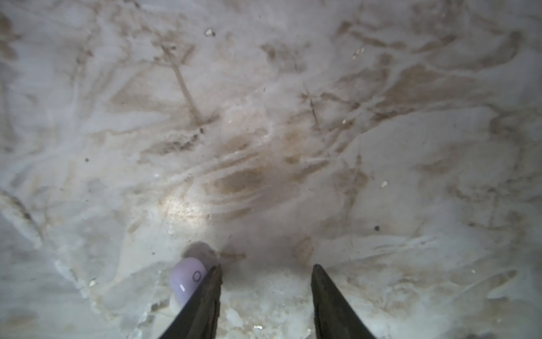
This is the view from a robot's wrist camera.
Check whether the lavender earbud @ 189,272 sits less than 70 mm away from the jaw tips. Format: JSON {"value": true}
